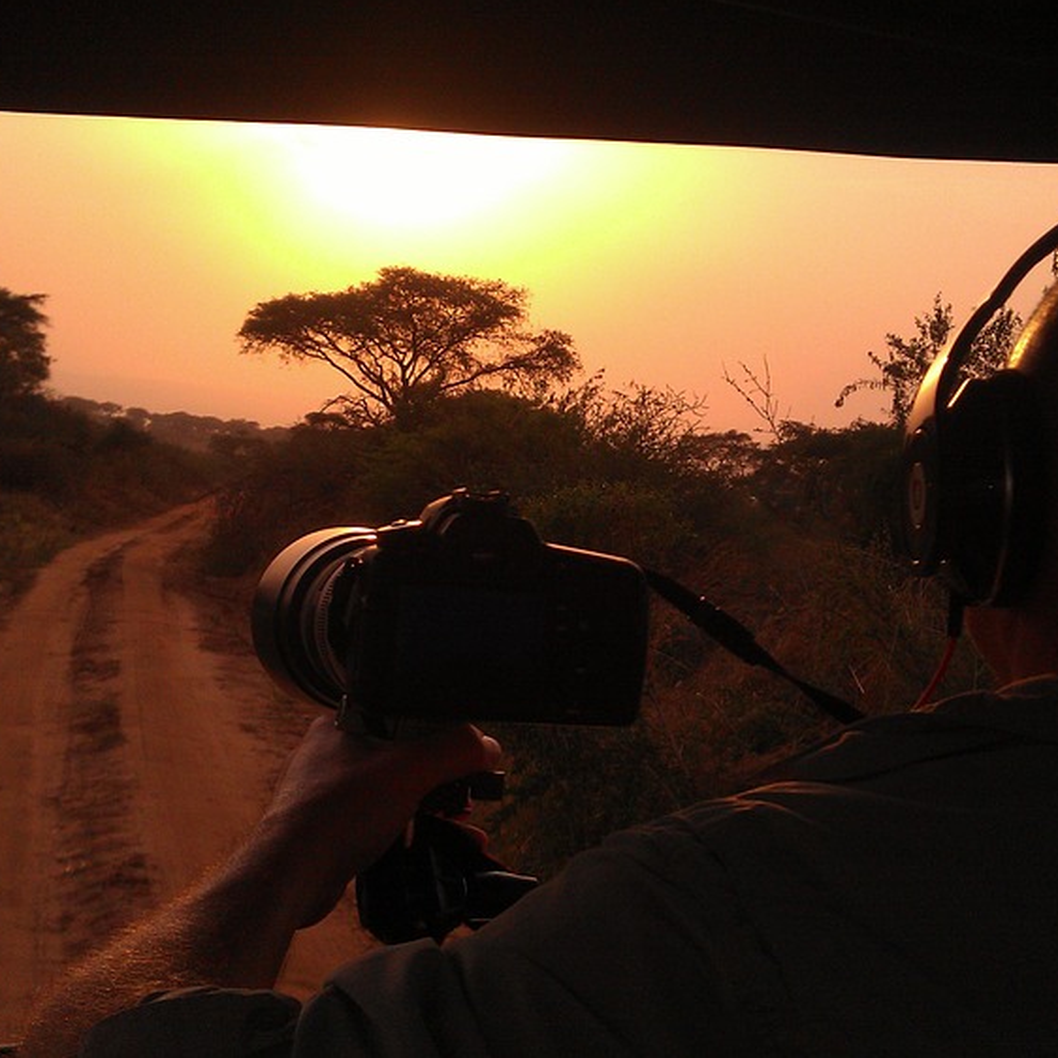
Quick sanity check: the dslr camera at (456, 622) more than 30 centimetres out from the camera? Yes
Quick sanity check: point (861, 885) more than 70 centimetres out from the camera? No
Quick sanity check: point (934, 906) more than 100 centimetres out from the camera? No
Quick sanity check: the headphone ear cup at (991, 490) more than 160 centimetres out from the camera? No
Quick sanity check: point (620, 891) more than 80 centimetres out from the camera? No
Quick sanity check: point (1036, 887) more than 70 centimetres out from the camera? No
